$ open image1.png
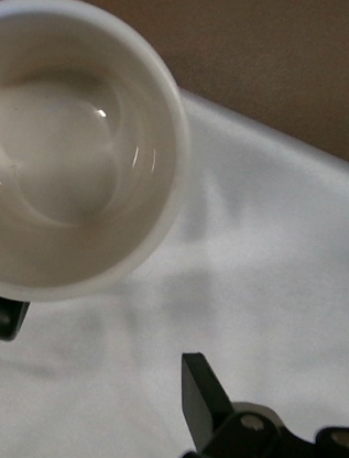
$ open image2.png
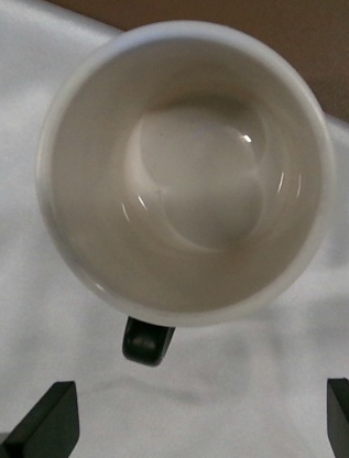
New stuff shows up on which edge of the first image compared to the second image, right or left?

right

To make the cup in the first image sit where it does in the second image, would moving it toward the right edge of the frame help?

yes

